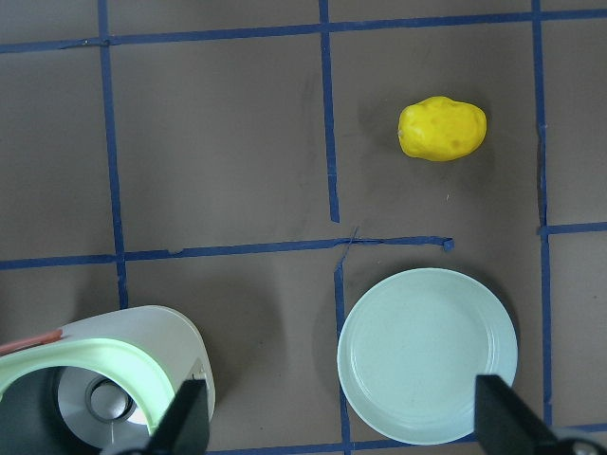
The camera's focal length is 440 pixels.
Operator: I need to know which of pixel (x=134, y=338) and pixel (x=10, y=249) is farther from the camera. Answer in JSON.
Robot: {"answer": "pixel (x=10, y=249)"}
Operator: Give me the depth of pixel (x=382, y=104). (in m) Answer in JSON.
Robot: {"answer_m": 0.492}
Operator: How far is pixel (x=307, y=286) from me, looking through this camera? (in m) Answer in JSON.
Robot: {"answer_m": 0.505}
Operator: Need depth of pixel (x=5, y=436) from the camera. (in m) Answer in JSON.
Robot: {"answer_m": 0.392}
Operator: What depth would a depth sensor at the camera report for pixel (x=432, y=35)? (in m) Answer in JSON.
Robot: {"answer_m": 0.487}
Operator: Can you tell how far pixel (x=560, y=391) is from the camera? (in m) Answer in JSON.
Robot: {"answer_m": 0.515}
